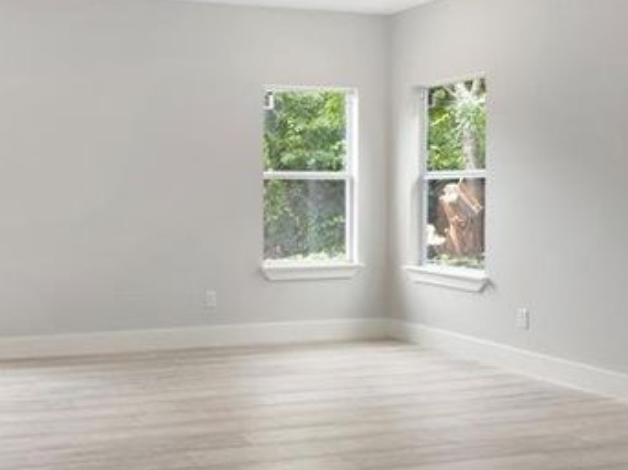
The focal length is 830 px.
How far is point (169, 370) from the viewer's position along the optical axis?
17.8ft

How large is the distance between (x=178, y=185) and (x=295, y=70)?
136 cm

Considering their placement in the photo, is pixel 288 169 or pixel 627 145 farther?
pixel 288 169

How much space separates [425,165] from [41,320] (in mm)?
3255

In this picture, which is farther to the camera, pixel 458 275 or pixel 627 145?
pixel 458 275

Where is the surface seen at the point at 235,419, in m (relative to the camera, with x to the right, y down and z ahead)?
(-0.43, 0.96, 4.33)

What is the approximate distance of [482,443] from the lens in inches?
164

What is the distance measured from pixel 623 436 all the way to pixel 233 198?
10.2 feet

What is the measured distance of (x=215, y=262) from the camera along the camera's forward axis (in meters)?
6.33

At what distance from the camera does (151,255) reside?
6.08 m

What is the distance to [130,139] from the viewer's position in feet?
19.5

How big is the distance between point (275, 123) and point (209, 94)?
25.0 inches

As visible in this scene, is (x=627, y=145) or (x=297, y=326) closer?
(x=627, y=145)

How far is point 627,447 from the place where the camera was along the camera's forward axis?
4264mm

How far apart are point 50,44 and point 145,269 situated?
1.79 m

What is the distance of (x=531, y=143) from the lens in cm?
577

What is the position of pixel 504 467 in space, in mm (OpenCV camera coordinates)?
(768, 984, 3816)

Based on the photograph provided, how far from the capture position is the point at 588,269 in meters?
5.42

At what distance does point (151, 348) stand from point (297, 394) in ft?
5.16

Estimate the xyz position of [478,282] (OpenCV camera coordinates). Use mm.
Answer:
(1091, 324, 6184)

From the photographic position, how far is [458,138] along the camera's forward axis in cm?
654
